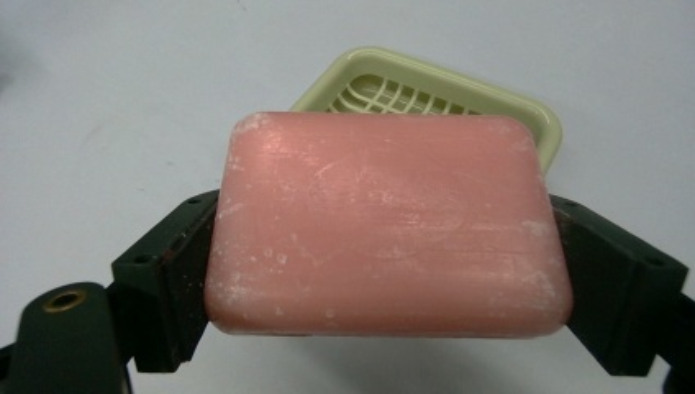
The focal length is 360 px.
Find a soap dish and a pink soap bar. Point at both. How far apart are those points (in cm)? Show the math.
Soap dish: pixel (377, 81), depth ≈ 20.9 cm
Pink soap bar: pixel (384, 237), depth ≈ 7.3 cm
Gap in the image plane ≈ 7.7 cm
Depth gap = 20.9 − 7.3 = 13.6 cm
Straight-line distance = √(gap in the image plane² + depth gap²) = √(7.7² + 13.6²) = 15.6 cm
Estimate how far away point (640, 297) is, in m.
0.063
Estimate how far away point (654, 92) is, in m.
0.202
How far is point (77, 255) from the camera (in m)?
0.194
